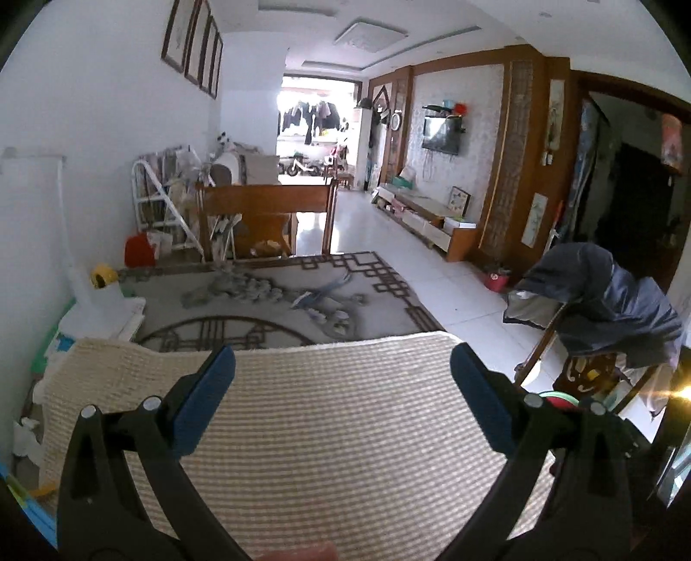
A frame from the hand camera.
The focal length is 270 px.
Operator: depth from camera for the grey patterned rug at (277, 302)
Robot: 54.7 centimeters
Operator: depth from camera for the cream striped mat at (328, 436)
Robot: 30.0 centimeters
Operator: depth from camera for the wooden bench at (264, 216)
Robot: 72.6 centimeters
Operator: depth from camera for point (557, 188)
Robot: 156.5 centimeters
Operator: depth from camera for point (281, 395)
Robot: 34.9 centimeters
